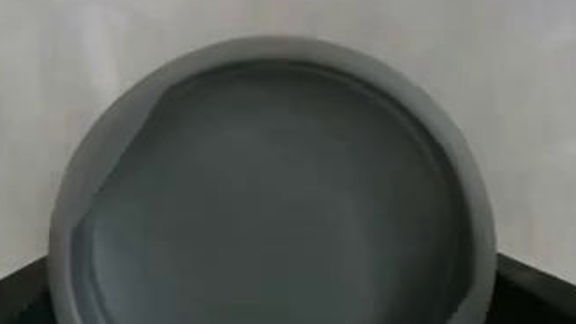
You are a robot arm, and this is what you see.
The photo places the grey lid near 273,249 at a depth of 9 centimeters.
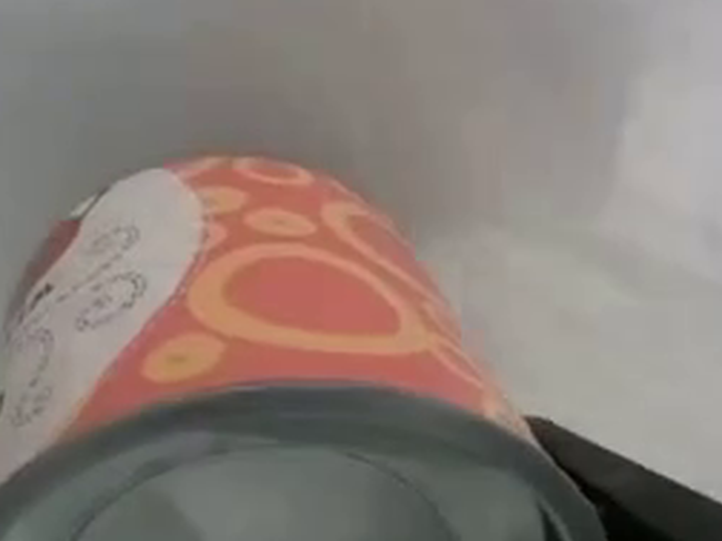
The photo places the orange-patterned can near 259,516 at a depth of 8 centimeters.
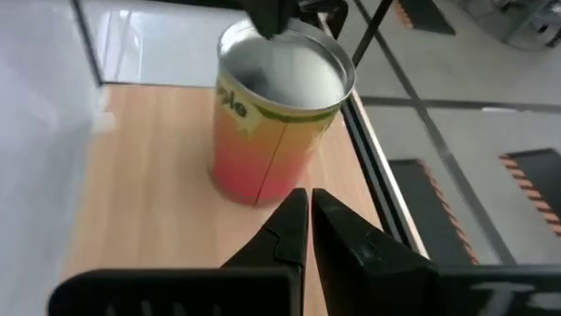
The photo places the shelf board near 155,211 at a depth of 19 centimeters.
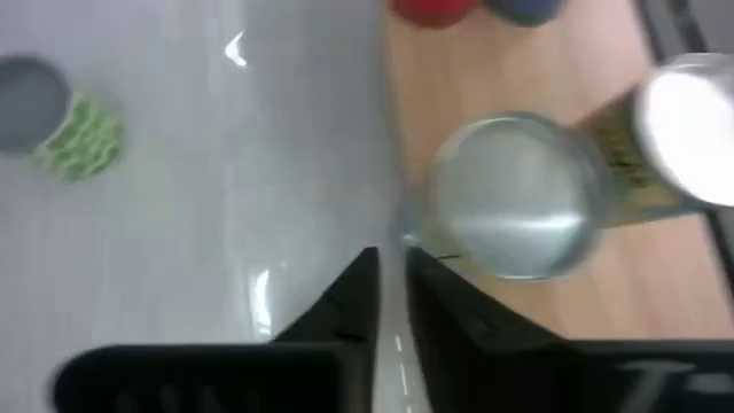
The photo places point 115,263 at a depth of 26 centimeters.
